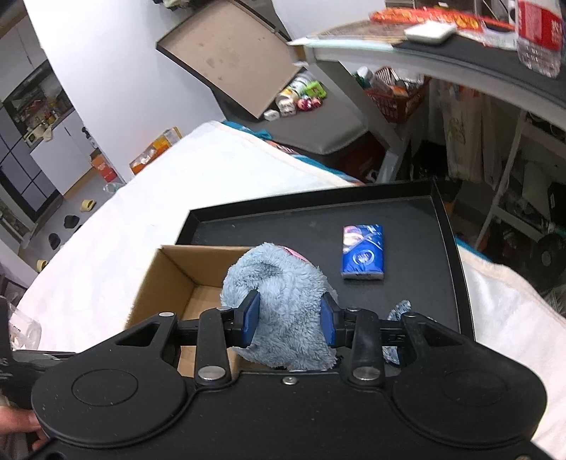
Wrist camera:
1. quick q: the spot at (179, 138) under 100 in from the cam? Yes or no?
Yes.
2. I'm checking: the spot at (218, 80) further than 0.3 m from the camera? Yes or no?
Yes.
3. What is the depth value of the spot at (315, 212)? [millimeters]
394 mm.
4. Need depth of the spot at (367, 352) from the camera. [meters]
0.065 m.
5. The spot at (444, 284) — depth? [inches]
10.8 in.
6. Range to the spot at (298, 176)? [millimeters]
455 mm.
